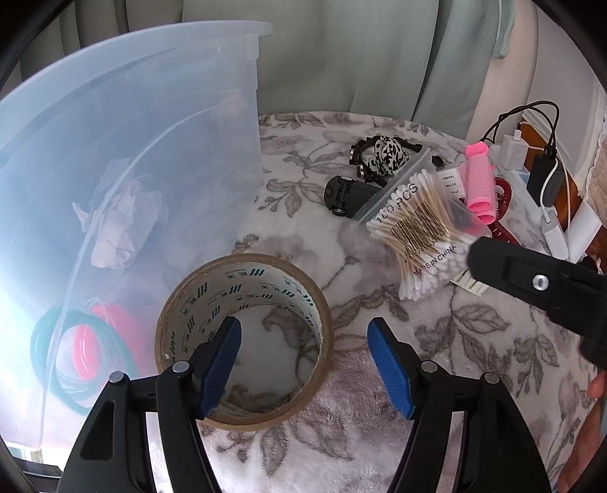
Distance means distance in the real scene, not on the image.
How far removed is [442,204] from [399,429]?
14.4cm

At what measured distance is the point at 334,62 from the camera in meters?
0.25

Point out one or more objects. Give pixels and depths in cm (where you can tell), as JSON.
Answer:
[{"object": "black toy car", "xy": [349, 193], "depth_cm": 18.8}, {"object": "clear plastic container", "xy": [125, 159]}]

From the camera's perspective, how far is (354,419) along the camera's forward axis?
0.11 metres

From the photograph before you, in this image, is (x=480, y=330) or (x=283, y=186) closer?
(x=480, y=330)

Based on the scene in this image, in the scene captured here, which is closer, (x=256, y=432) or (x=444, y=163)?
(x=256, y=432)

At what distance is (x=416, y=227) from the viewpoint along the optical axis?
0.13 metres

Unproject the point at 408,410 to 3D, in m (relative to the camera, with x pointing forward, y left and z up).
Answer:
(0.060, -0.035, -0.050)

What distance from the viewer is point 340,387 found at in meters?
0.12

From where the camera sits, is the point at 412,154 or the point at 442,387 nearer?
the point at 442,387

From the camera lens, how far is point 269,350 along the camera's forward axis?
13.9cm

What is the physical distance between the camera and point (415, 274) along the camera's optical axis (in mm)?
135

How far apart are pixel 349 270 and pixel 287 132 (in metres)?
0.25

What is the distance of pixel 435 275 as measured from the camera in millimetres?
129

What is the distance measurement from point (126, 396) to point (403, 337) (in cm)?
15.4

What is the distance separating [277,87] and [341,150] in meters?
0.16

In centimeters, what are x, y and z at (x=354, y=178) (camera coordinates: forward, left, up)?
(23.6, -5.6, 8.9)

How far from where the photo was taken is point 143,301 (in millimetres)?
160
